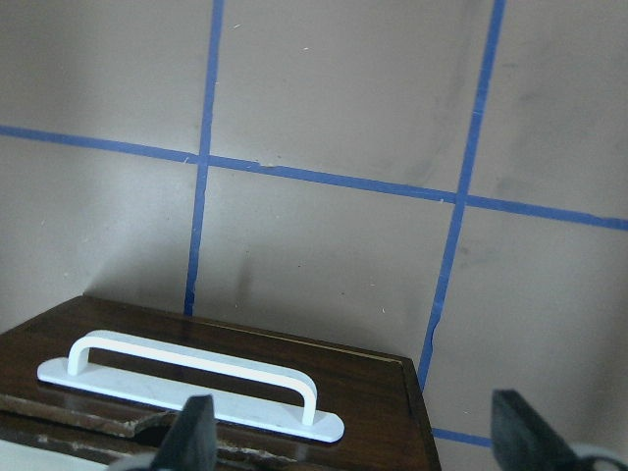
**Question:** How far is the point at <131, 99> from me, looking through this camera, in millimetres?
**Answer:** 422 mm

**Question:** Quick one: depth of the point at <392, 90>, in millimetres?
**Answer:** 396 mm

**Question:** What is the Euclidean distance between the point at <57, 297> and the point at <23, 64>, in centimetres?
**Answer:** 23.1 cm

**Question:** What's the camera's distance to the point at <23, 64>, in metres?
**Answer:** 0.426 m

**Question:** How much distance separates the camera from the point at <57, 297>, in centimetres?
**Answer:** 47.4 cm

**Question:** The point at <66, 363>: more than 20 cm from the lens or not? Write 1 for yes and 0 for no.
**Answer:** 1

